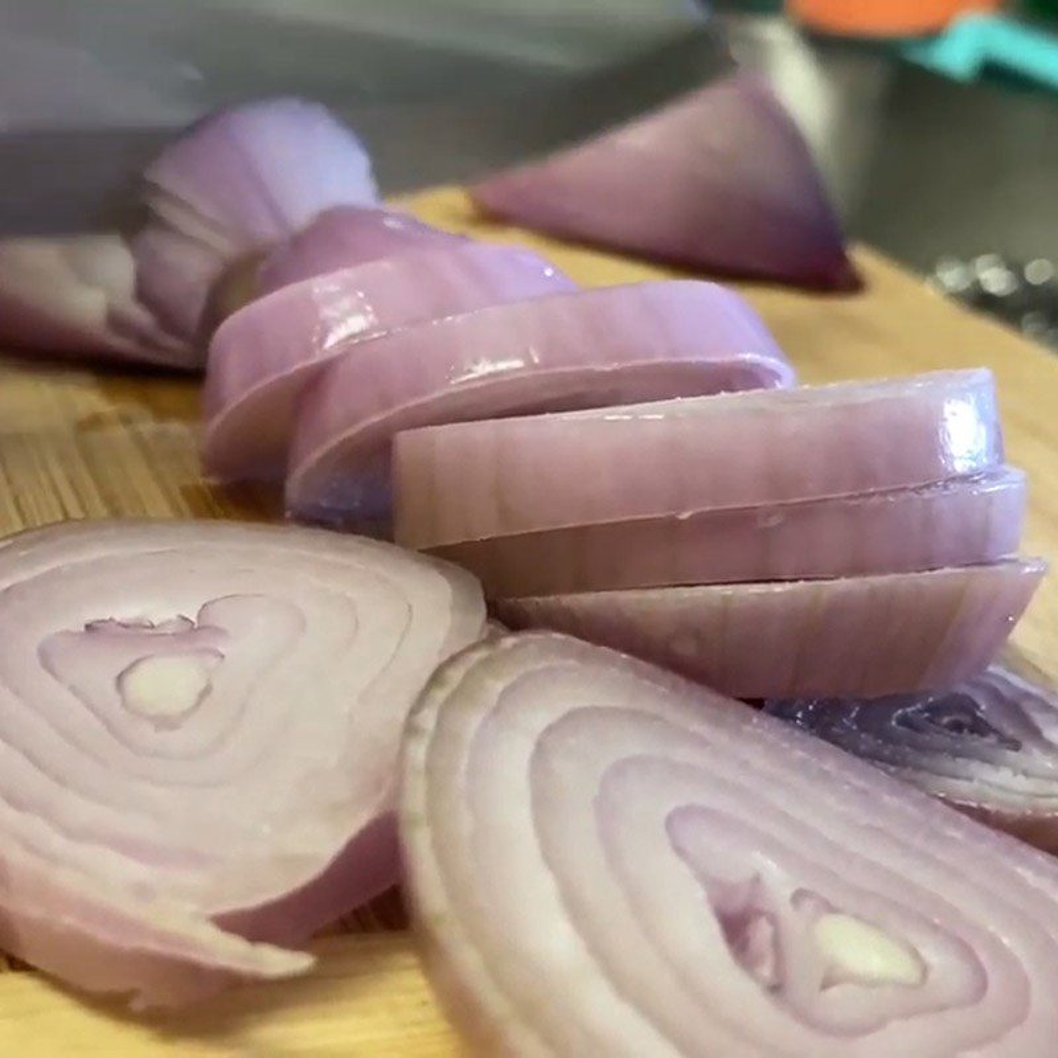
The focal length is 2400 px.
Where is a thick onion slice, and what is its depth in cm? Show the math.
Pixel: (692, 454)
Edges: (401, 491), (999, 417)
Span in the image = sqrt((999 - 401)^2 + (491 - 417)^2) = 603 px
Actual span: about 4.2 cm
Depth = focal length * actual span / span in the image = 2400 * 4.2 / 603 = 16.7 cm
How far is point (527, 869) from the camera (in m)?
0.14
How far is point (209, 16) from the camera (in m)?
0.22
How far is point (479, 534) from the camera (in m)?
0.17
